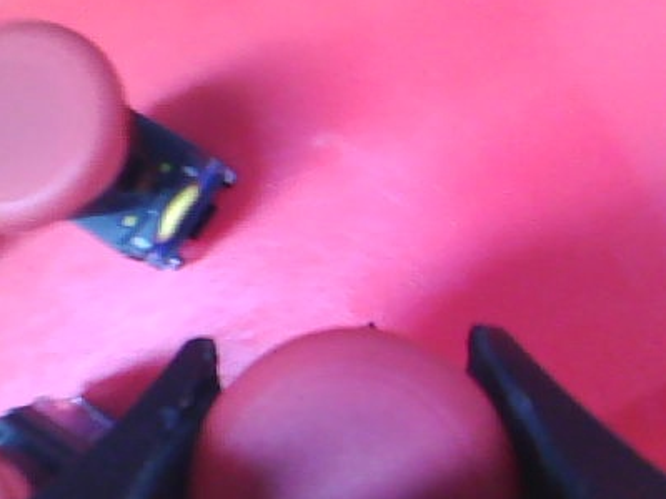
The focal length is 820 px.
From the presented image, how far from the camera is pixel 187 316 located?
211 millimetres

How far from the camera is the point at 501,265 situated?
0.668 ft

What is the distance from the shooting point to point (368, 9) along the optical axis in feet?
0.709

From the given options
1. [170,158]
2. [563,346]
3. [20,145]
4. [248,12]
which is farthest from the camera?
[248,12]

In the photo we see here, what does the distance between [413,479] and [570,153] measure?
138mm

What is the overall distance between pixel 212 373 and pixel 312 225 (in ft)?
0.358

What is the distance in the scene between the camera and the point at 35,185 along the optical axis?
0.141 meters

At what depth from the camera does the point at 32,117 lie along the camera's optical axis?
14.2 centimetres

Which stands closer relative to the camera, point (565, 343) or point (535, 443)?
point (535, 443)

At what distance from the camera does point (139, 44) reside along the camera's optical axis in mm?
222

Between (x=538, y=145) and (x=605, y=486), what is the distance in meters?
0.141

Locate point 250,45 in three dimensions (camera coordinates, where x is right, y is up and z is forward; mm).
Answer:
(-22, 55, 219)

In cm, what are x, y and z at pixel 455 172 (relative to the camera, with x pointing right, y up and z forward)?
(3.1, 2.0, 20.8)

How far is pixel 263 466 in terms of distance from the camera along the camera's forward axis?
3.42 inches

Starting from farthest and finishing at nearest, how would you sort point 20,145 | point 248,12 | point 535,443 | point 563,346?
point 248,12 → point 563,346 → point 20,145 → point 535,443

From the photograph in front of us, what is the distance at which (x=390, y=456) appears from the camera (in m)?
0.086

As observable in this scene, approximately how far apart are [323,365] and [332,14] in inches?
5.80

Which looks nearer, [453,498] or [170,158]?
[453,498]

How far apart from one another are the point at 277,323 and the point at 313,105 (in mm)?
58

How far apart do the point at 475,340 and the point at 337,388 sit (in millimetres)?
28

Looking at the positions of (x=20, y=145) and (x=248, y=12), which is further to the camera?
(x=248, y=12)

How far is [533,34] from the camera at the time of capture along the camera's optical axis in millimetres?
210

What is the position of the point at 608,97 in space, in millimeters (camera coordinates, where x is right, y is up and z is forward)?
(70, 39, 206)
